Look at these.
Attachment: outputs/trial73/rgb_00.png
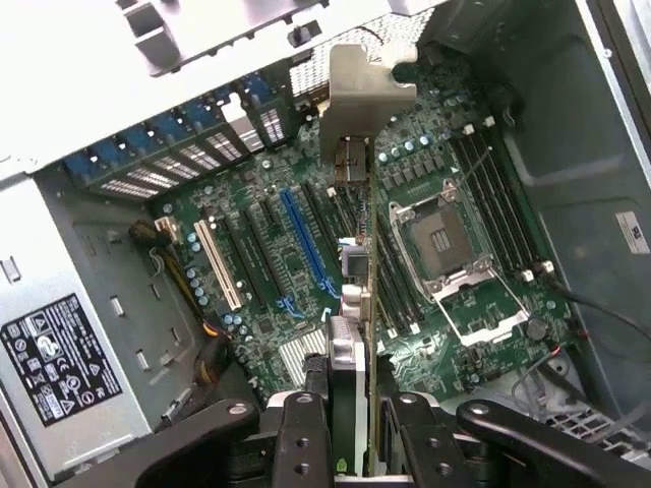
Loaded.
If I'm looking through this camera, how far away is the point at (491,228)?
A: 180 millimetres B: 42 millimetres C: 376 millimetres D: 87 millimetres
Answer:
C
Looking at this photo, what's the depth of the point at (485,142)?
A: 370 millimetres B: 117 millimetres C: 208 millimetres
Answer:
A
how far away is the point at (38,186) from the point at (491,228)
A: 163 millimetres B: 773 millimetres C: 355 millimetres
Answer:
C
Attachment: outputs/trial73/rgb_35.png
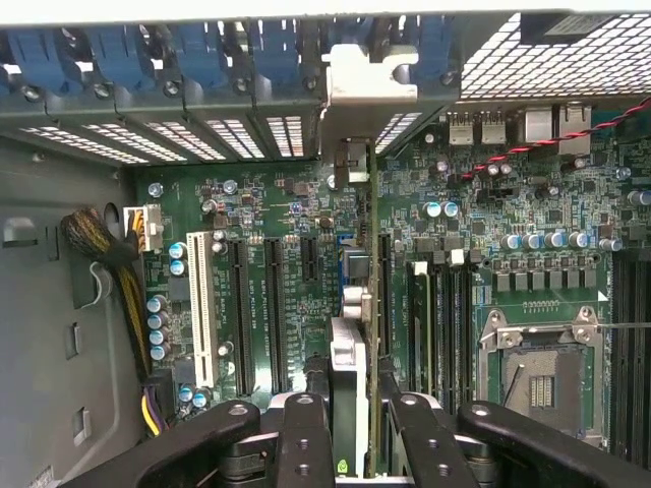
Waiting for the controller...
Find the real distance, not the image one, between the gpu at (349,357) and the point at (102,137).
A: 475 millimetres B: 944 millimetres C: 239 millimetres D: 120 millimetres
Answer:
D
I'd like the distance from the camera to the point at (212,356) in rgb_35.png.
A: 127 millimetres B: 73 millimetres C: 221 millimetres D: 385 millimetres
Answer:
C
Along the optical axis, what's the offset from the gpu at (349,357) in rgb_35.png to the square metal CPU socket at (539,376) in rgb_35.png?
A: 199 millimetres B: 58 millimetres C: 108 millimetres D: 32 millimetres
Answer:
C
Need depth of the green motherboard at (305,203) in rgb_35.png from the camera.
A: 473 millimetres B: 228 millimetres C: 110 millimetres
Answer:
B
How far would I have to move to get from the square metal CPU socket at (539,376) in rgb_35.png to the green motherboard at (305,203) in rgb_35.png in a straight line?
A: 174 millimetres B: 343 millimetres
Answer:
A
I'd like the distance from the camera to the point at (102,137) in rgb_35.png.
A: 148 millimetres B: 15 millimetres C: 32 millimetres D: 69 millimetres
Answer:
A
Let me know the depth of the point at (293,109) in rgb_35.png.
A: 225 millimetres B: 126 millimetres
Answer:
B
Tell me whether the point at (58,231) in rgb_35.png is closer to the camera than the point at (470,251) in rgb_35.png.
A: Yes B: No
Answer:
A
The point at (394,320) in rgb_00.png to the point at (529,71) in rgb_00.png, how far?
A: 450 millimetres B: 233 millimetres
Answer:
B
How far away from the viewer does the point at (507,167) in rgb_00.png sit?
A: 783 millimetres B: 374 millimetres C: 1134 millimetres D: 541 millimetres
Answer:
B
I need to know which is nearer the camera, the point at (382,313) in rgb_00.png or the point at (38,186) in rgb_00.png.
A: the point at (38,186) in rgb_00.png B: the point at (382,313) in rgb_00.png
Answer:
A
